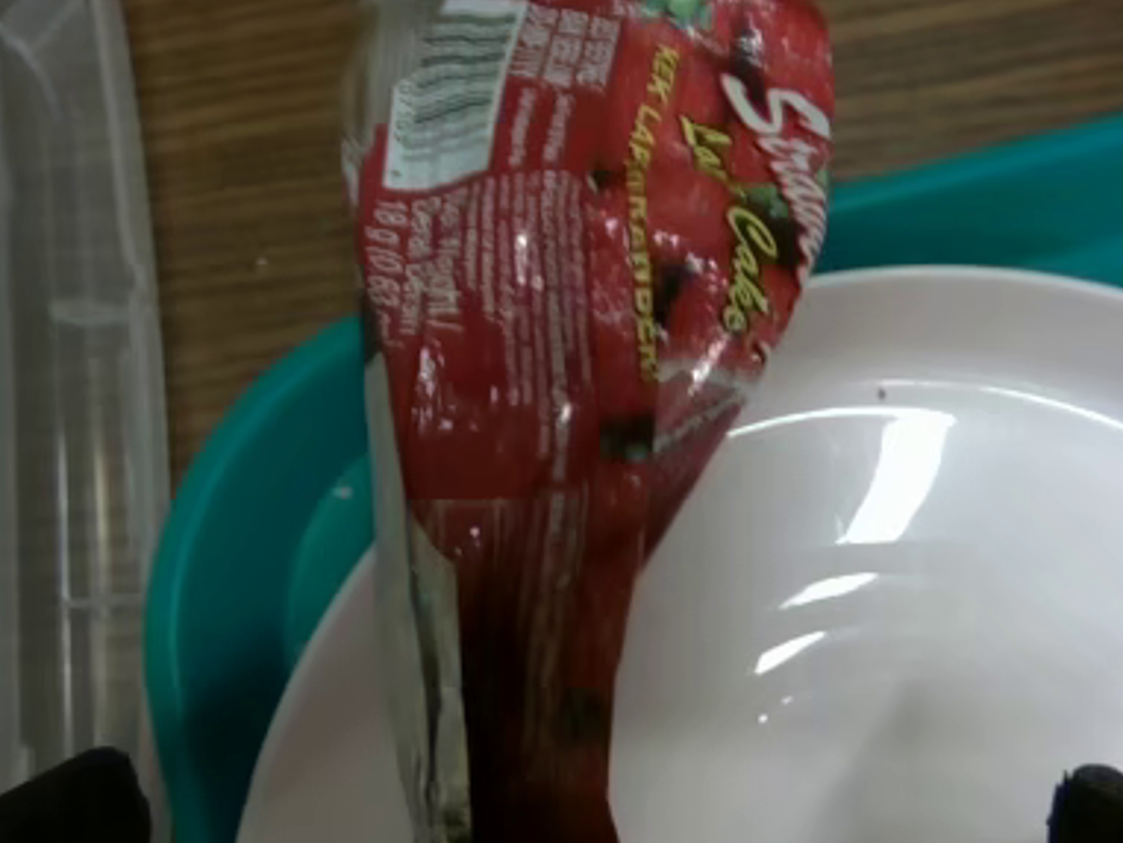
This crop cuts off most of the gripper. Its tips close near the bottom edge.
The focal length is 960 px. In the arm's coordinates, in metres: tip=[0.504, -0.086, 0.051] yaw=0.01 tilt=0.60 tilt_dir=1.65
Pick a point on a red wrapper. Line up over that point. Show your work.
Red wrapper: pixel (589, 174)
Where the gripper would land: (593, 802)
Error right in the image ≈ -0.002 m
Error up in the image ≈ 0.073 m
Image right, in the arm's axes = (cos(yaw), sin(yaw)) = (cos(0.01), sin(0.01)) = (1.000, 0.010)
Image up, in the arm's axes = (-sin(yaw), cos(yaw)) = (-0.010, 1.000)
Move = error right · image right + error up · image up = -0.002 · (1.000, 0.010) + 0.073 · (-0.010, 1.000) = (-0.003, 0.073) m
Target = tip + move = (0.504, -0.086) + (-0.003, 0.073) = (0.501, -0.013) m
Length of the move = √((-0.003)² + 0.073²) = 0.073 m
Lined up before moving (within 0.02 m)? 0.073 ≥ 0.02, so no
